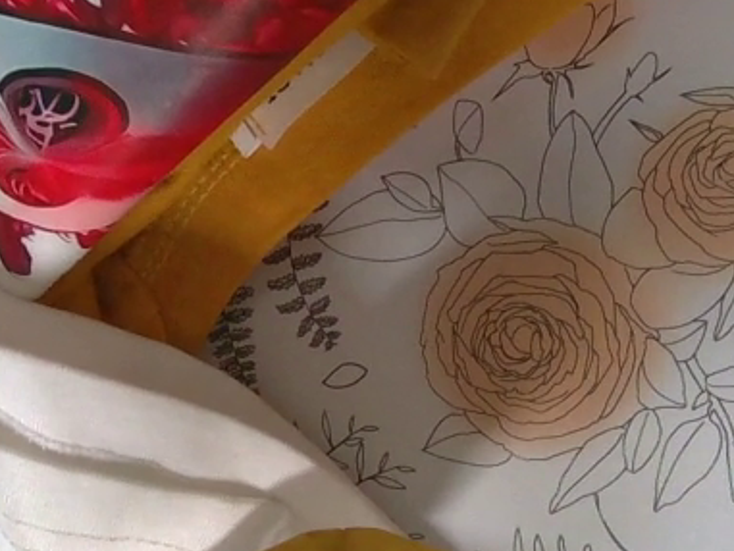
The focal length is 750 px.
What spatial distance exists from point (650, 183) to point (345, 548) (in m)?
0.082

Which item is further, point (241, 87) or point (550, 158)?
point (550, 158)

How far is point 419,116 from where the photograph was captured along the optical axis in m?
0.121

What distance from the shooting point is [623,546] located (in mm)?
131

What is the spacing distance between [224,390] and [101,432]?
0.071 ft

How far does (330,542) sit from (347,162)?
0.064m

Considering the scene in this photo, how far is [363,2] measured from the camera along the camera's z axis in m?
0.093

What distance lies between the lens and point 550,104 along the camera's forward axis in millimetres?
135

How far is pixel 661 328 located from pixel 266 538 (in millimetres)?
75

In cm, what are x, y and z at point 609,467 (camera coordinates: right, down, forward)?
(4.2, 3.3, 13.2)

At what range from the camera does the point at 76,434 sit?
0.122m

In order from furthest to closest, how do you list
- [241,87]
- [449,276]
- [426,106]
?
1. [449,276]
2. [426,106]
3. [241,87]

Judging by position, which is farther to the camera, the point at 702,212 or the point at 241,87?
the point at 702,212

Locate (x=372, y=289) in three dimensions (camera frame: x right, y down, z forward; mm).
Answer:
(1, 3, 146)

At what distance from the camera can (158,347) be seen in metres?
0.130

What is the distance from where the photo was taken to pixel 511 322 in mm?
137

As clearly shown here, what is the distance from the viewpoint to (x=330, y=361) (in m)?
0.149

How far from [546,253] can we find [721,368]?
1.35 inches

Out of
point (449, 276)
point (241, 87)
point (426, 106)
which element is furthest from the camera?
point (449, 276)

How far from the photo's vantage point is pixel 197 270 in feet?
0.465

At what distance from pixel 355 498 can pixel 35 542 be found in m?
0.055

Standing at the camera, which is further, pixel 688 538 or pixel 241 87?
pixel 688 538

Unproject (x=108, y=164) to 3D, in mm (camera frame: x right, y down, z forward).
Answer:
(-37, -16, 105)
